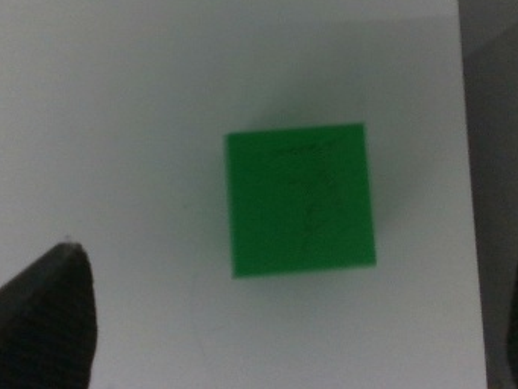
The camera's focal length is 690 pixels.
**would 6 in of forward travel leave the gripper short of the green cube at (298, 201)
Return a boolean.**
false

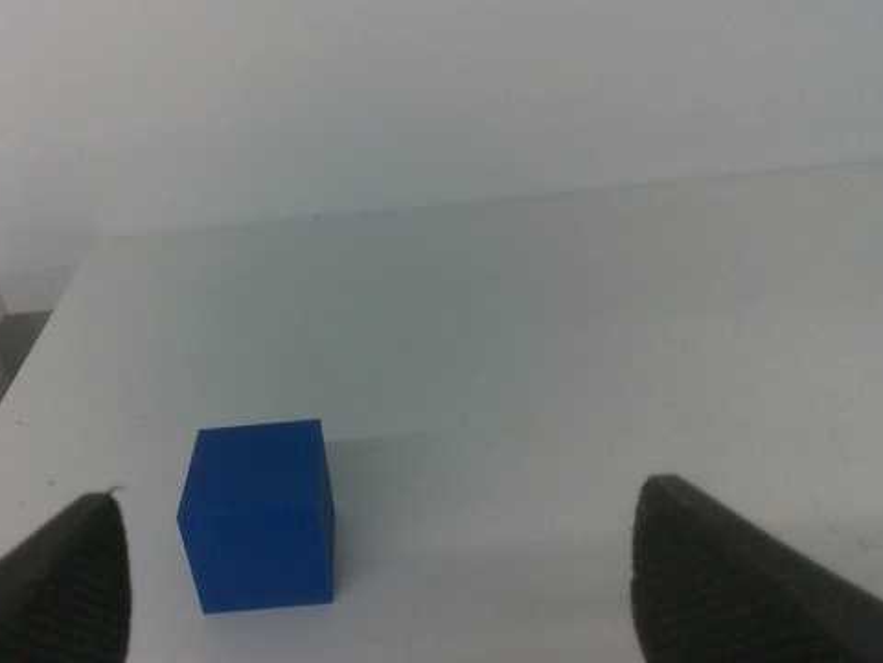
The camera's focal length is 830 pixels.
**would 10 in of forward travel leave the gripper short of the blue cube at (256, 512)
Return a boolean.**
false

